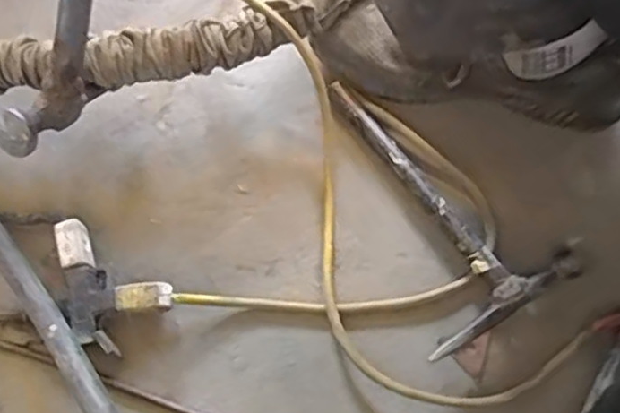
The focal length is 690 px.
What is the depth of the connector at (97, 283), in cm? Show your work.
Opposite edges: (53, 225), (171, 307)
Physical size across the line of sight ≈ 10.9 cm
Size in pixels = √((171 − 53)² + (307 − 225)²) = 144 px
Depth = focal length × physical size / size in pixels = 690 × 10.9 / 144 = 52.2 cm
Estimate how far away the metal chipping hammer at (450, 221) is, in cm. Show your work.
Opposite edges: (337, 81), (441, 359)
Physical size across the line of sight ≈ 24.0 cm
Size in pixels = √((441 − 337)² + (359 − 81)²) = 297 px
Depth = focal length × physical size / size in pixels = 690 × 24.0 / 297 = 55.8 cm
